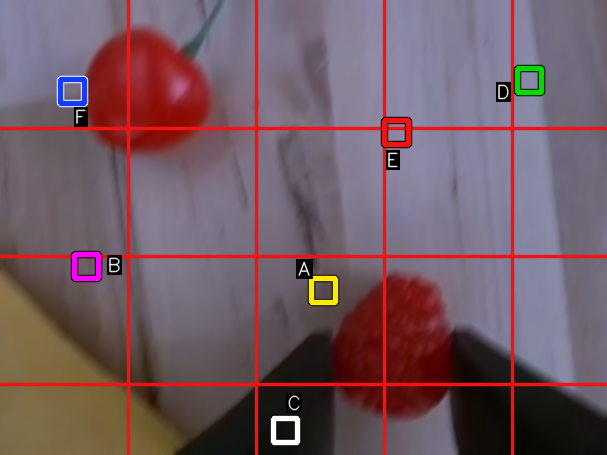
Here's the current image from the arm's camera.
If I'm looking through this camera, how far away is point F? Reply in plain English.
I'd say 13.5 centimeters.
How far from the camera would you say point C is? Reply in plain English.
It's about 6.6 centimeters away.
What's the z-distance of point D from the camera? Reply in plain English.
The camera is 11.5 centimeters from point D.
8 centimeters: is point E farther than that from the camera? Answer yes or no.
Yes
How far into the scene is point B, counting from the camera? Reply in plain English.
13.1 centimeters from the camera.
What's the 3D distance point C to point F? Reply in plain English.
Approximately 10.3 centimeters.
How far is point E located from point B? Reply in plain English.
7.7 centimeters
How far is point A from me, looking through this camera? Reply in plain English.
12.0 centimeters, roughly.
